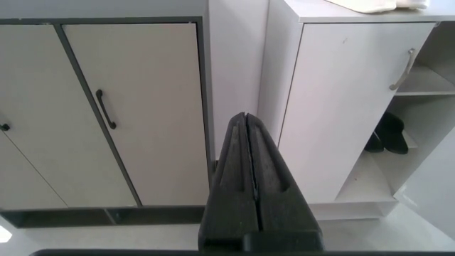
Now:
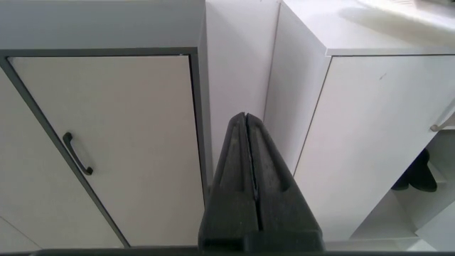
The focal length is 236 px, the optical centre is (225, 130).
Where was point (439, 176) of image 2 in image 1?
[411, 142]
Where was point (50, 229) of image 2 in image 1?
[75, 186]
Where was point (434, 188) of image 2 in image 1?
[405, 151]
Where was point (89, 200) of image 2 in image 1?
[111, 156]
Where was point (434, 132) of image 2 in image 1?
[393, 91]
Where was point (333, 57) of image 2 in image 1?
[304, 24]
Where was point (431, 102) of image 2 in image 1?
[386, 64]
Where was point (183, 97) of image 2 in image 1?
[191, 58]
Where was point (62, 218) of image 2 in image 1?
[86, 174]
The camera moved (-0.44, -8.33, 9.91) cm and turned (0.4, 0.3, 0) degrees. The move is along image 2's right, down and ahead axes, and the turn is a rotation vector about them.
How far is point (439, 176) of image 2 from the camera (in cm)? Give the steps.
Same point in image 1: (411, 142)
Lens distortion: small
With the camera's turn undone = (411, 142) rotated by (-0.4, -0.3, 0) degrees = (409, 144)
Parallax in y = 144 - 176 = -32 px
Pixels from centre = 144 - 130 = 14 px
Depth = (focal length * move down - pixels from centre * move ahead) / parallax = (236 * (-8.33) - 14 * 9.91) / (-32) = (-1965.88 - 138.74) / (-32) = -2104.62 / (-32) = 65.8 cm
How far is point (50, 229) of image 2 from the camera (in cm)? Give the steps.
Same point in image 1: (75, 186)
Lens distortion: small
With the camera's turn undone = (75, 186) rotated by (-0.4, -0.3, 0) degrees = (73, 188)
Parallax in y = 188 - 229 = -41 px
Pixels from centre = 188 - 130 = 58 px
Depth = (focal length * move down - pixels from centre * move ahead) / parallax = (236 * (-8.33) - 58 * 9.91) / (-41) = (-1965.88 - 574.78) / (-41) = -2540.66 / (-41) = 62.0 cm
